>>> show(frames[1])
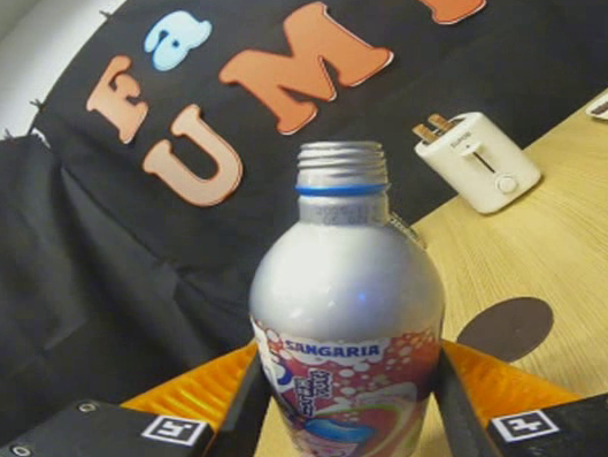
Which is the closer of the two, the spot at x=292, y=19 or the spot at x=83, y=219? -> The spot at x=292, y=19 is the nearer one.
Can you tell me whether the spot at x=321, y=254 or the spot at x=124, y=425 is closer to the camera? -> The spot at x=124, y=425 sits closer.
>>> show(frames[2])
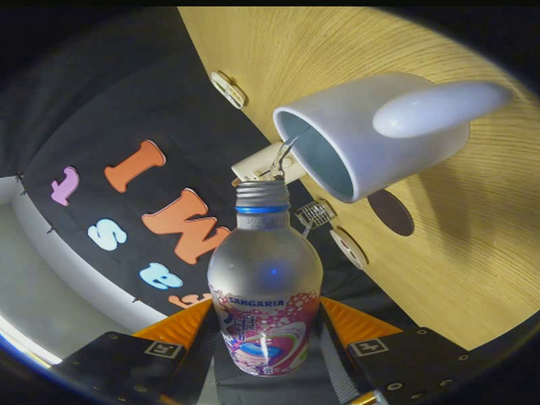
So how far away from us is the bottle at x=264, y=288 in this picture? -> About 9.1cm from the camera.
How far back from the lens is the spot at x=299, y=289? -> Close to 9.5cm.
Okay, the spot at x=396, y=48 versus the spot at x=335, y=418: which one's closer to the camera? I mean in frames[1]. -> The nearer one is the spot at x=335, y=418.
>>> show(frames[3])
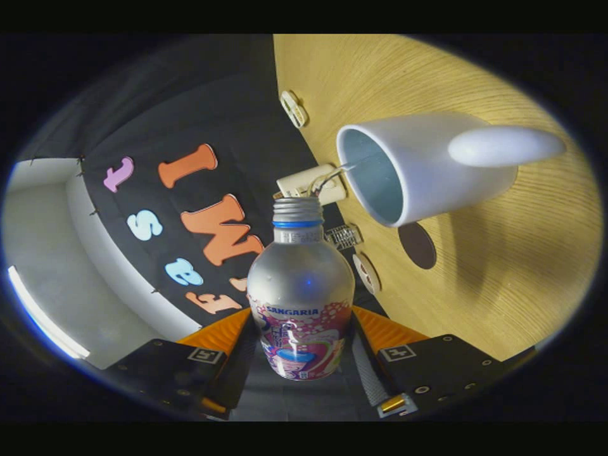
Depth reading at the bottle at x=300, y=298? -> About 9.3cm.
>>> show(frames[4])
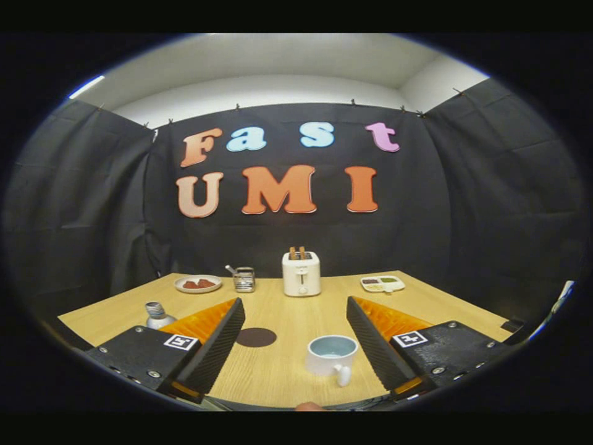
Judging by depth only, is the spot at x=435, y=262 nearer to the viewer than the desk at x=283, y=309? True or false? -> false
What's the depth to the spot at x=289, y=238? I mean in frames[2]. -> I'd estimate 10.5cm.
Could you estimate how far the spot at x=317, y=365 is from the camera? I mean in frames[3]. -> That's 10.4cm.
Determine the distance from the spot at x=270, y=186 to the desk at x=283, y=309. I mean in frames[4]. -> The distance is about 59.8cm.
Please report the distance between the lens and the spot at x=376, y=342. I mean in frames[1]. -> Looks like 9.6cm.
